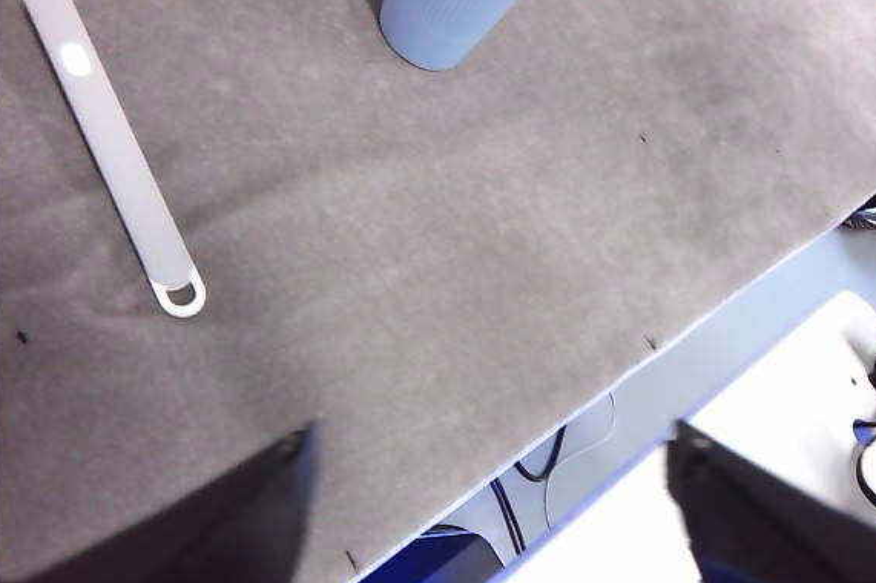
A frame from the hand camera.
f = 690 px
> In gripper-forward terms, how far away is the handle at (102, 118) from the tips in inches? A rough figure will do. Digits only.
8
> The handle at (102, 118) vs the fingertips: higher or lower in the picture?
higher
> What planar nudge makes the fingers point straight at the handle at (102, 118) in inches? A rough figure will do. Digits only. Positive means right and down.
(-7, -2)
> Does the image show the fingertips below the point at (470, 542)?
no
